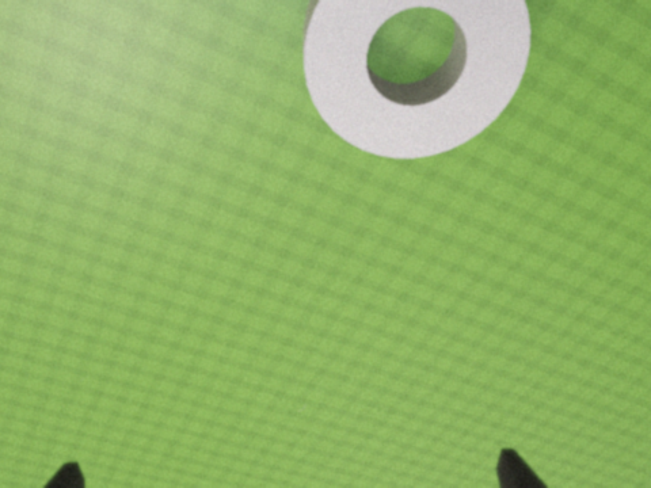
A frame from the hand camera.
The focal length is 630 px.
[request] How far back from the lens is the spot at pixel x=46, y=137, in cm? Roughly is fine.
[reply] approx. 23 centimetres
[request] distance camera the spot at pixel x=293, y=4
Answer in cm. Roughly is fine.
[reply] approx. 20 centimetres
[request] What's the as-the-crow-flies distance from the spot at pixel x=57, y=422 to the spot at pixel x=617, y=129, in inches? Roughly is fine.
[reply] approx. 12 inches
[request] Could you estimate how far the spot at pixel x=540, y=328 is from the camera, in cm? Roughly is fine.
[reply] approx. 30 centimetres
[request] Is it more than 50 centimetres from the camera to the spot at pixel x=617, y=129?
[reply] no
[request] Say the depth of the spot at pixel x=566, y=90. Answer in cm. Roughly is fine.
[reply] approx. 23 centimetres
